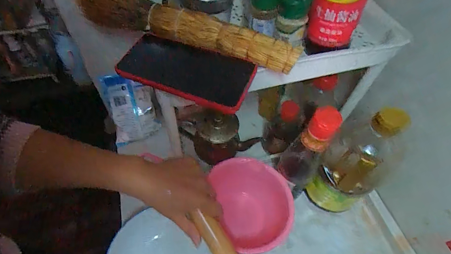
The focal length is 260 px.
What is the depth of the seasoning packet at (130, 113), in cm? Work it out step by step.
Opposite edges: (116, 74), (134, 141)
True size ~ 15.7 cm
Apparent size = sqrt((134 - 116)**2 + (141 - 74)**2) = 69 px
Depth = focal length * true size / apparent size = 260 * 15.7 / 69 = 59.2 cm
